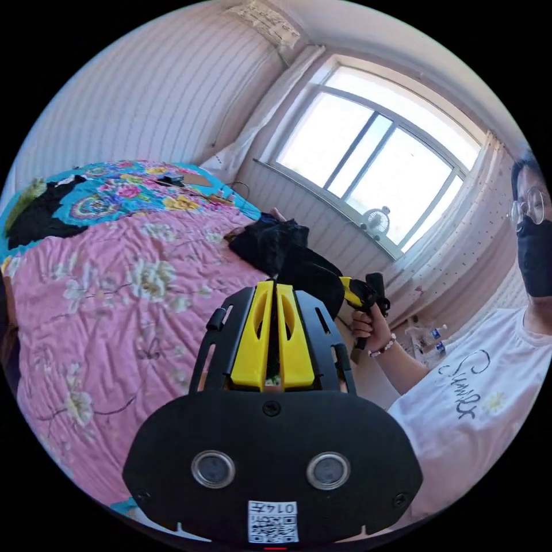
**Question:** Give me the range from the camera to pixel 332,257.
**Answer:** approx. 1.54m

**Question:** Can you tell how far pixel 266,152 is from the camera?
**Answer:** approx. 1.51m

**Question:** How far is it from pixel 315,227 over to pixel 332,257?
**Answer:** approx. 0.34m

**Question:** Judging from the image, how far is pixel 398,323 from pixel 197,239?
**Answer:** approx. 1.66m

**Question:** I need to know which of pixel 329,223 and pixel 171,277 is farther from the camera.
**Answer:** pixel 329,223

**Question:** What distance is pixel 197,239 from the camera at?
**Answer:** approx. 0.60m

